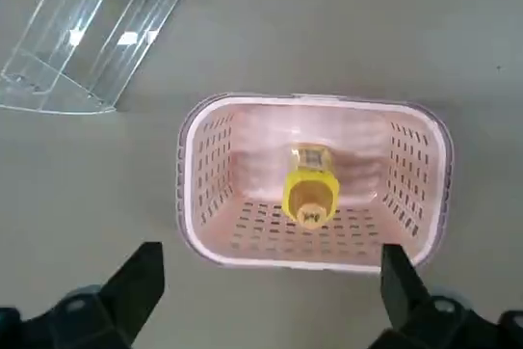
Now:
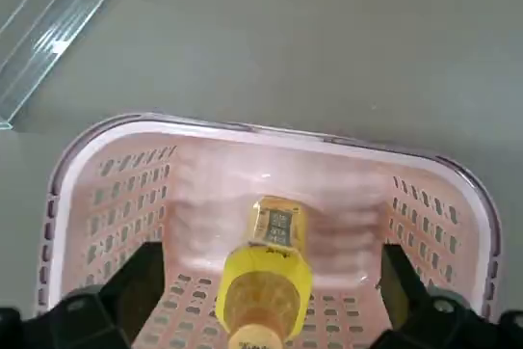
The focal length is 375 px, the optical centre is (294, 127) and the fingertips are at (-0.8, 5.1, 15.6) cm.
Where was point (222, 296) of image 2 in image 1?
[286, 196]
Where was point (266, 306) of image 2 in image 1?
[314, 196]
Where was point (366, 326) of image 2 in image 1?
[378, 224]
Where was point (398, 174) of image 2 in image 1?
[392, 119]
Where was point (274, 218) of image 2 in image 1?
[310, 153]
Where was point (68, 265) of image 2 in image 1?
[193, 187]
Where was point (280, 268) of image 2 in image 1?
[319, 177]
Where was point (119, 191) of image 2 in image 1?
[209, 143]
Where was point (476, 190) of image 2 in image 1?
[435, 123]
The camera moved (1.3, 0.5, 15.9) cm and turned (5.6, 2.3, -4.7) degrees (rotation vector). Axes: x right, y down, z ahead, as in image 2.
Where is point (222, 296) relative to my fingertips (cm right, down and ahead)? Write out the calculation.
Same point in image 1: (286, 196)
Lens distortion: small
Without the rotation = (286, 196) rotated by (-5.6, -2.3, 4.7) degrees = (263, 233)
Disparity in y = 233 - 296 = -63 px
Pixels from centre = 233 - 127 = 106 px
Depth = (focal length · move down - pixels from centre · move ahead) / disparity = (375 · 0.5 - 106 · 15.9) / (-63) = (187.5 - 1685.4) / (-63) = -1497.9 / (-63) = 23.8 cm
Right of the camera = (x - centre x) · depth / focal length = (222 - 294) · 23.8 / 375 = -4.6 cm
Down from the camera = (y - centre y) · depth / focal length = (296 - 127) · 23.8 / 375 = 10.7 cm
Offset = (right, down, depth) - fingertips = (-4.6, 10.7, 23.8) - (-0.8, 5.1, 15.6) = (-3.8, 5.6, 8.2) cm
Between the fingers? no
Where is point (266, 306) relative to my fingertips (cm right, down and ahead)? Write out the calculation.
Same point in image 1: (314, 196)
Lens distortion: small
Without the rotation = (314, 196) rotated by (-5.6, -2.3, 4.7) degrees = (292, 235)
Disparity in y = 235 - 306 = -71 px
Pixels from centre = 235 - 127 = 108 px
Depth = (focal length · move down - pixels from centre · move ahead) / disparity = (375 · 0.5 - 108 · 15.9) / (-71) = (187.5 - 1717.2) / (-71) = -1529.7 / (-71) = 21.5 cm
Right of the camera = (x - centre x) · depth / focal length = (266 - 294) · 21.5 / 375 = -1.6 cm
Down from the camera = (y - centre y) · depth / focal length = (306 - 127) · 21.5 / 375 = 10.3 cm
Offset = (right, down, depth) - fingertips = (-1.6, 10.3, 21.5) - (-0.8, 5.1, 15.6) = (-0.8, 5.2, 5.9) cm
Between the fingers? no
